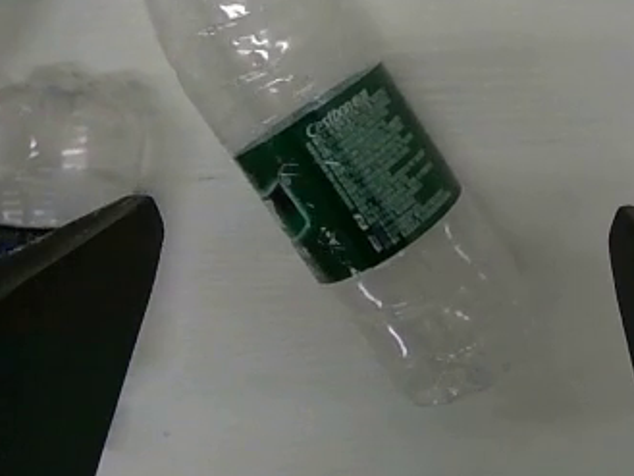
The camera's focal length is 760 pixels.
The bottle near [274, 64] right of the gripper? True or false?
False.
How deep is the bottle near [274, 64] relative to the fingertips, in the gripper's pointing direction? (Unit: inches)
5.0 in.
